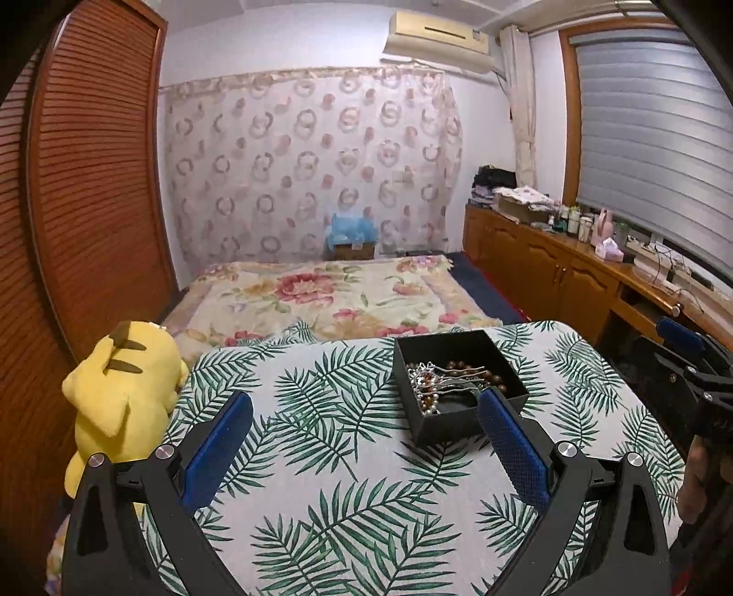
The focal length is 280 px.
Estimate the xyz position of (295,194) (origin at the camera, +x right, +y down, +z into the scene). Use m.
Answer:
(-0.530, -0.873, 1.927)

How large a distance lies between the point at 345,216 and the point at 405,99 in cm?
107.3

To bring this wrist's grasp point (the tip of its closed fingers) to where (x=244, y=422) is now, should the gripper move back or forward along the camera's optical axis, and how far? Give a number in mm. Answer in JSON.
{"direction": "back", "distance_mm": 29}

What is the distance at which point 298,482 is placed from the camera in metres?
0.234

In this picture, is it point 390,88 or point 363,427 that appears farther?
point 390,88

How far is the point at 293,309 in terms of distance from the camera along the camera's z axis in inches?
42.20

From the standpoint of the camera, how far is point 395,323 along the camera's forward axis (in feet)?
3.245

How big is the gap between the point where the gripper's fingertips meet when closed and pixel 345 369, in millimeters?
255

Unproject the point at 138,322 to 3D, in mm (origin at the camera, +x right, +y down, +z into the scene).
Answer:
(-574, 28, 538)

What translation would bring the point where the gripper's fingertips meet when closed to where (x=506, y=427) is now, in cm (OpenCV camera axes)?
(4.9, 0.5, -4.7)

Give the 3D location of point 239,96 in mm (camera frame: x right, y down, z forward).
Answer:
(-922, -1569, 1450)

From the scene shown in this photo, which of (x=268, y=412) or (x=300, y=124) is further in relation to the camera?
(x=300, y=124)

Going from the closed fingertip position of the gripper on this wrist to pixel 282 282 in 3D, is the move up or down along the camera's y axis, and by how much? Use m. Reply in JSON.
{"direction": "up", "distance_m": 0.174}

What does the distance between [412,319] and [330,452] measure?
77.8cm

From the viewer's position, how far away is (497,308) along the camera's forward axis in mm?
1089

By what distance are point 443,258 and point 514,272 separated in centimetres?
58.5

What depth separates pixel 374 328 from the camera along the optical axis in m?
0.958

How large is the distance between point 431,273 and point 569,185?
1.311 metres

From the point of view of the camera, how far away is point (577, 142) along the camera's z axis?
1.287m

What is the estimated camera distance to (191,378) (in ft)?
1.137

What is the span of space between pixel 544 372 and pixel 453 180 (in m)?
2.100

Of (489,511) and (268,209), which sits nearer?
(489,511)

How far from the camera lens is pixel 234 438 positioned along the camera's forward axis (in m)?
0.091

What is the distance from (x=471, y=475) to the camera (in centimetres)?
23.8

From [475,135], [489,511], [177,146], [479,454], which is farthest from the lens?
[475,135]

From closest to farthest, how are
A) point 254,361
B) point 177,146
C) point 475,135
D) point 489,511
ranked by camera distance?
point 489,511, point 254,361, point 177,146, point 475,135

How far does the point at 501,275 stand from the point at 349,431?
189.4cm
